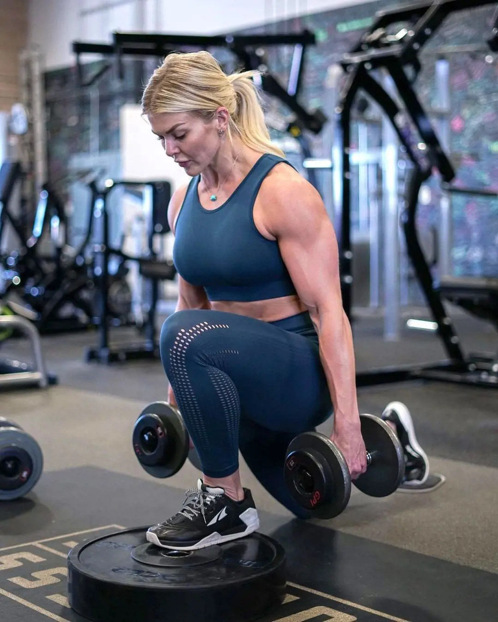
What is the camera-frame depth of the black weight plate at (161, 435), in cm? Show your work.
Opposite edges: (161, 401), (161, 478)
Actual span parallel to the image plane ≈ 17.0 cm
Span in the image = 478 - 401 = 77 px
Focal length ≈ 820 px
Depth = focal length × actual span / span in the image = 820 × 17.0 / 77 = 181.0 cm
